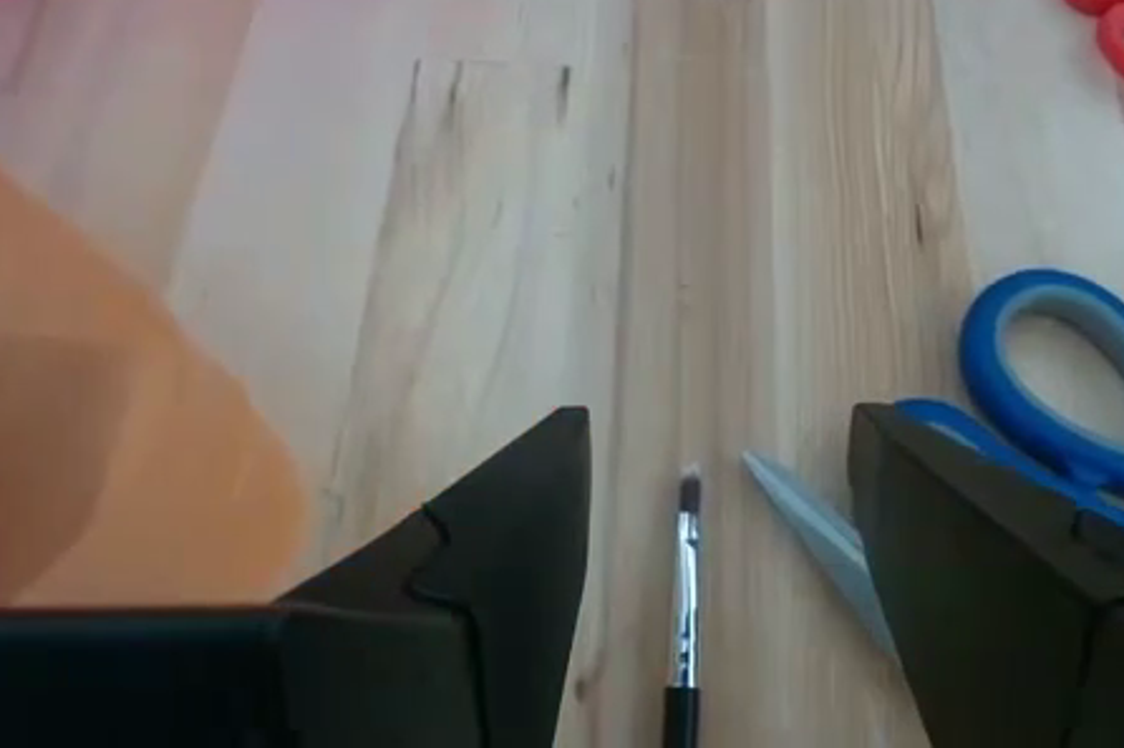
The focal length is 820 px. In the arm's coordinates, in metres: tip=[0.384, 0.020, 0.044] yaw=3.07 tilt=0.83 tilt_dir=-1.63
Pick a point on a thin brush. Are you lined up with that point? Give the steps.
Thin brush: pixel (684, 623)
Going straight down, the gripper lands at: (714, 530)
Gap right in the picture: about -0.006 m
Gap up in the picture: about -0.017 m
Picture right, in the arm's axes = (cos(yaw), sin(yaw)) = (cos(3.07), sin(3.07)) = (-0.997, 0.072)
Picture up, in the arm's axes = (-sin(yaw), cos(yaw)) = (-0.072, -0.997)
Move = gap right * picture right + gap up * picture up = -0.006 * (-0.997, 0.072) + (-0.017) * (-0.072, -0.997) = (0.007, 0.017) m
Goal = tip + move = (0.384, 0.020) + (0.007, 0.017) = (0.391, 0.037) m
Length of the move = sqrt(0.007^2 + 0.017^2) = 0.018 m
Lined up (within 0.02 m)? 0.018 < 0.02, so yes
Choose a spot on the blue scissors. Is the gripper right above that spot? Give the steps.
Blue scissors: pixel (1107, 434)
Going straight down, the gripper lands at: (714, 530)
Gap right in the picture: about 0.081 m
Gap up in the picture: about 0.019 m
Picture right, in the arm's axes = (cos(yaw), sin(yaw)) = (cos(3.07), sin(3.07)) = (-0.997, 0.072)
Picture up, in the arm's axes = (-sin(yaw), cos(yaw)) = (-0.072, -0.997)
Move = gap right * picture right + gap up * picture up = 0.081 * (-0.997, 0.072) + 0.019 * (-0.072, -0.997) = (-0.082, -0.013) m
Goal = tip + move = (0.384, 0.020) + (-0.082, -0.013) = (0.302, 0.007) m
Length of the move = sqrt((-0.082)^2 + (-0.013)^2) = 0.083 m
Lined up (within 0.02 m)? 0.083 >= 0.02, so no
